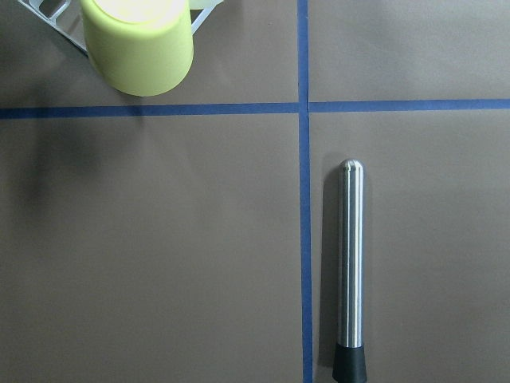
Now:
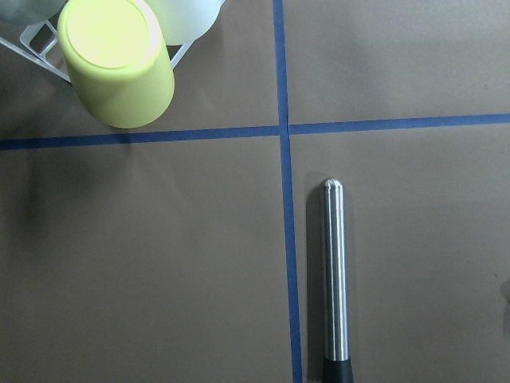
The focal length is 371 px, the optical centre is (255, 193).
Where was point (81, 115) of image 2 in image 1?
[92, 84]
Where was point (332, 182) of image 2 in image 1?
[353, 163]
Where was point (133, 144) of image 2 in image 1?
[145, 117]
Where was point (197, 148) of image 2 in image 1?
[212, 123]
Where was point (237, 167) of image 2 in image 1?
[253, 144]
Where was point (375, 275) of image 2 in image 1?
[392, 262]
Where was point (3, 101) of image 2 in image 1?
[10, 67]
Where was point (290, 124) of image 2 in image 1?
[310, 102]
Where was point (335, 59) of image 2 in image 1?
[360, 34]
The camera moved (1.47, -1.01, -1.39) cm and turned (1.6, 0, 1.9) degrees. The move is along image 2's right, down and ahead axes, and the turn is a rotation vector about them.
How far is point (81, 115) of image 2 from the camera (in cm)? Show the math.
In image 1: (92, 84)
Lens distortion: small
Without the rotation = (92, 84) rotated by (-1.6, 0, -1.9) degrees = (90, 101)
Disparity in y = 101 - 115 = -14 px
Pixels from centre = 101 - 193 = -92 px
Depth = (focal length × move down - pixels from centre × move ahead) / disparity = (371 × (-1.01) - (-92) × (-1.39)) / (-14) = (-374.71 - 127.88) / (-14) = -502.59 / (-14) = 35.9 cm
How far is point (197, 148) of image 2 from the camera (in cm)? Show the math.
In image 1: (212, 123)
Lens distortion: small
Without the rotation = (212, 123) rotated by (-1.6, 0, -1.9) degrees = (210, 135)
Disparity in x = 210 - 197 = 13 px
Pixels from centre = 210 - 255 = -45 px
Depth = (focal length × move right - pixels from centre × move ahead) / disparity = (371 × 1.47 - (-45) × (-1.39)) / 13 = (545.37 - 62.55) / 13 = 482.82 / 13 = 37.1 cm
